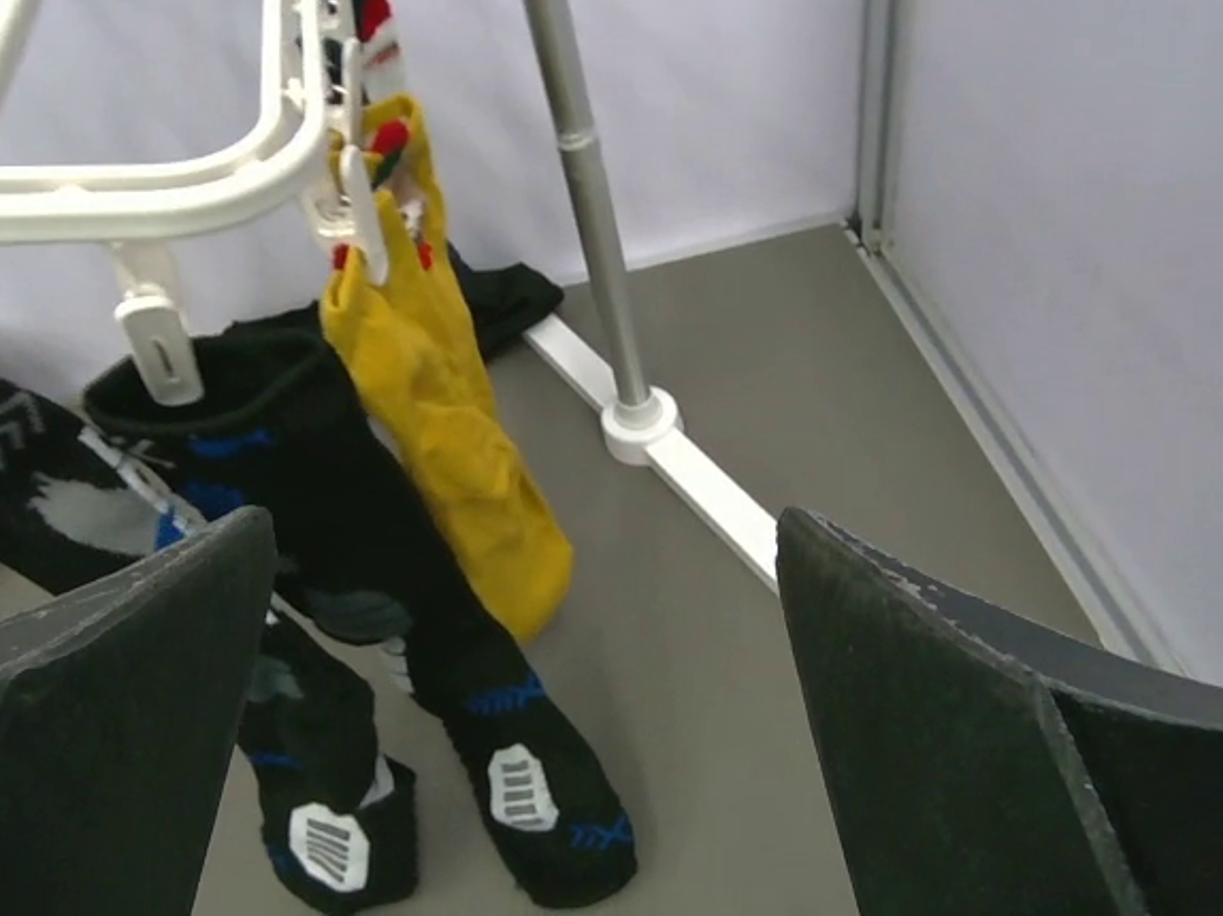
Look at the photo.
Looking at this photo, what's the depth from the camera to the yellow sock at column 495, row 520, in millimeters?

Approximately 358 mm

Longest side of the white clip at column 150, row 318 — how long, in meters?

Approximately 0.047 m

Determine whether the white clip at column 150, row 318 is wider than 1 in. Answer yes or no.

No

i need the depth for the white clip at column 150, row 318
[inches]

Approximately 8.7 in

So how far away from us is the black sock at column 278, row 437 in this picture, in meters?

Approximately 0.246 m

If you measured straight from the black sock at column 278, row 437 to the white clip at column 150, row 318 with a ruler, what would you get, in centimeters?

Approximately 4.9 cm

